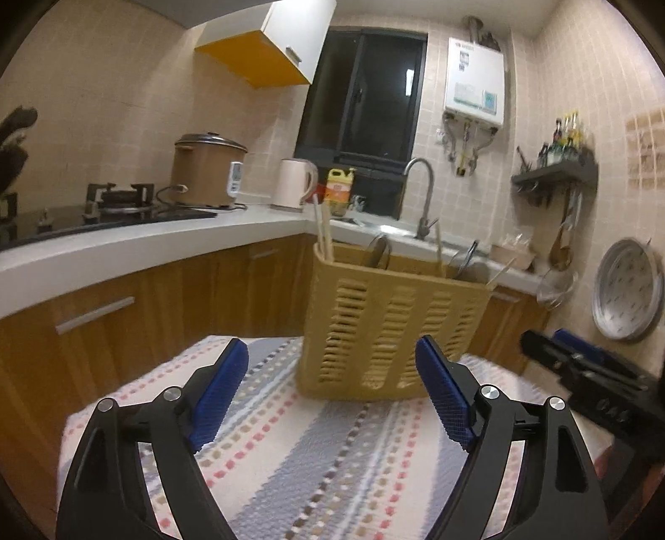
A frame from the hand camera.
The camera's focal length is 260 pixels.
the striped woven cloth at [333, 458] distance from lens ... 176 mm
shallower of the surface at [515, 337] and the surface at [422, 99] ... The surface at [515, 337]
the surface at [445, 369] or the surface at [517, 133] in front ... The surface at [445, 369]
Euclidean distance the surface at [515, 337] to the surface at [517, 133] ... 1040 mm
